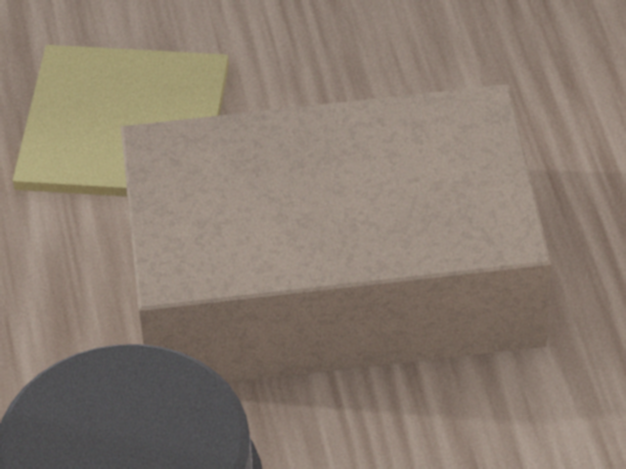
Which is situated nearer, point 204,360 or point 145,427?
point 145,427

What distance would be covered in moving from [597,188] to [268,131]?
0.344ft

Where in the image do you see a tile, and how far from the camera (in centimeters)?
(102, 103), 82.7 centimeters

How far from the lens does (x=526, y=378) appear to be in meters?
0.757

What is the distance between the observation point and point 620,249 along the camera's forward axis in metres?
0.787

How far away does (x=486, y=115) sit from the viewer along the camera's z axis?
0.772 metres

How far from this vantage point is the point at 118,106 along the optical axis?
0.826 m

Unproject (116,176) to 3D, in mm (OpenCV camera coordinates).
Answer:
(-59, -18, 807)

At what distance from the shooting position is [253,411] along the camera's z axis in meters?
0.752

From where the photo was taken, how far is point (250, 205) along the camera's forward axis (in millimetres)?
752

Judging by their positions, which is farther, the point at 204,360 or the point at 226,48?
the point at 226,48

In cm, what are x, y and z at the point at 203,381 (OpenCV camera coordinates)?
(-2.5, 3.4, 60.9)

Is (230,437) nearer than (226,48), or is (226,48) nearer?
(230,437)

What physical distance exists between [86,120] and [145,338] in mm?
108

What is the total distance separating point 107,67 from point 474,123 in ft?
0.432

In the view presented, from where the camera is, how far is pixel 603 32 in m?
0.847

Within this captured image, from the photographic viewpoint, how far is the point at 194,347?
744mm
